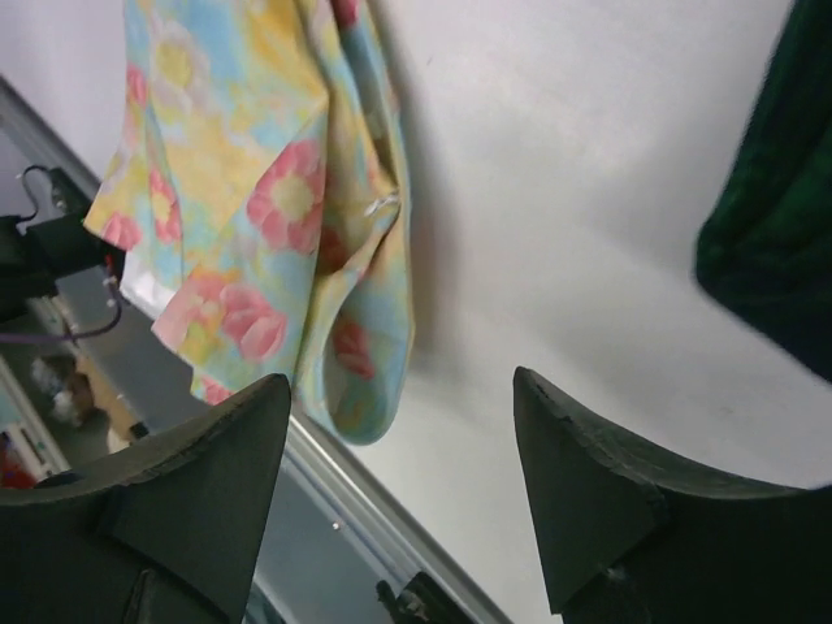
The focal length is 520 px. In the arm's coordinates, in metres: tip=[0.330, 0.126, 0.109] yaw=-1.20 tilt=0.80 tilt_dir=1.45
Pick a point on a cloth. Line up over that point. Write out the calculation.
Cloth: at (258, 146)
Spot straight below the gripper: (547, 283)
Error right in the image ~ -0.151 m
Error up in the image ~ 0.036 m
Image right, in the arm's axes = (cos(yaw), sin(yaw)) = (cos(-1.20), sin(-1.20)) = (0.362, -0.932)
Image up, in the arm's axes = (-sin(yaw), cos(yaw)) = (0.932, 0.362)
Move = error right * image right + error up * image up = -0.151 * (0.362, -0.932) + 0.036 * (0.932, 0.362) = (-0.021, 0.154) m
Goal = tip + move = (0.330, 0.126) + (-0.021, 0.154) = (0.309, 0.280) m
Length of the move = sqrt((-0.021)**2 + 0.154**2) = 0.155 m
Lined up before moving (within 0.02 m)? 0.155 >= 0.02, so no
